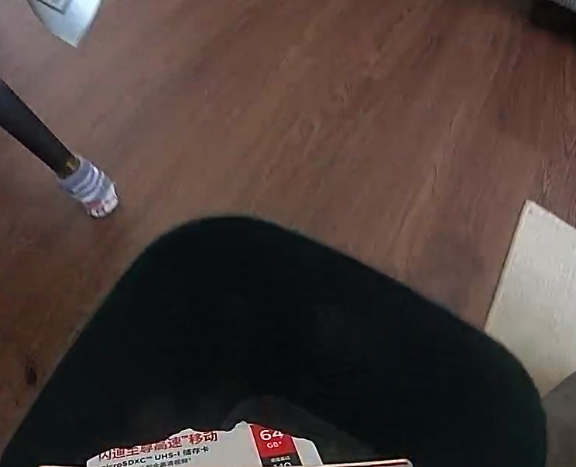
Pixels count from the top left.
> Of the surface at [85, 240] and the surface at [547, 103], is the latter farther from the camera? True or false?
true
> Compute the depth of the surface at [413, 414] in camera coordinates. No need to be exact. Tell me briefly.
Relative to the camera, the surface at [413, 414] sits at a depth of 30 centimeters.
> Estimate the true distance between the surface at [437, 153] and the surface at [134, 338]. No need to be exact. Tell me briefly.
distance from the surface at [437, 153] to the surface at [134, 338] is roughly 52 centimeters
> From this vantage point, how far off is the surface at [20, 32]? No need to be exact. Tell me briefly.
The surface at [20, 32] is at a depth of 93 centimeters.
